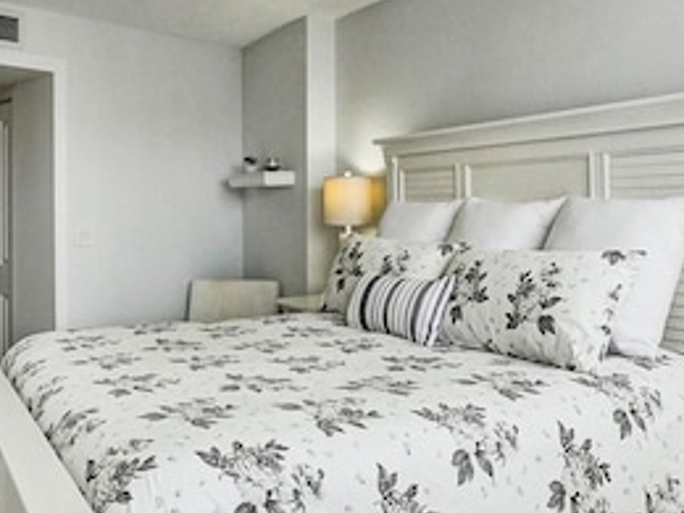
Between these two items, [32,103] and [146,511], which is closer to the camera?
[146,511]

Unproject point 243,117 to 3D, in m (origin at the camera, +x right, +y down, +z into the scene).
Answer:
(-0.70, -0.99, 4.98)

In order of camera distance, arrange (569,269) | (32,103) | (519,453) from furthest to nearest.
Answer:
(32,103), (569,269), (519,453)

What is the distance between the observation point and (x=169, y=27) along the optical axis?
443 centimetres

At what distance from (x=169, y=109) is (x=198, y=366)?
2.80 m

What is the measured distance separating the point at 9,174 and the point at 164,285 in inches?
51.4

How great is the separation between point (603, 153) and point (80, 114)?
2967mm

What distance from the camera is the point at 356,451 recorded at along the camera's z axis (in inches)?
64.1

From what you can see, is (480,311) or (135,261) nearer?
(480,311)

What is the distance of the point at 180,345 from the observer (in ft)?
8.55

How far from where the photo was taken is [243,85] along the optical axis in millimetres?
4981

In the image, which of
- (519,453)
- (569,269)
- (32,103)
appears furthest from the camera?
(32,103)

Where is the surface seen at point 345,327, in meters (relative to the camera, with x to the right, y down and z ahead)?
(0.01, 0.28, 2.97)

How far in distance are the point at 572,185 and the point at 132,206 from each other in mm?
2726

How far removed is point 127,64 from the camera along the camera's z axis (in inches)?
174

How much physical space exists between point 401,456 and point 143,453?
570mm

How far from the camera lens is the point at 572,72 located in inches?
123

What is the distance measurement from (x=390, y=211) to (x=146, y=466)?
2292 millimetres

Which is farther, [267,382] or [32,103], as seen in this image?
[32,103]

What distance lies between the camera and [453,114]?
3.70 meters

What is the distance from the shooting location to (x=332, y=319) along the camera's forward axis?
10.5ft

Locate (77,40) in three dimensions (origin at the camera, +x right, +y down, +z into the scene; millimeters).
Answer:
(-1595, -1303, 4190)

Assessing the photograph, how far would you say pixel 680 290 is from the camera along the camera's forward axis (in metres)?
2.61
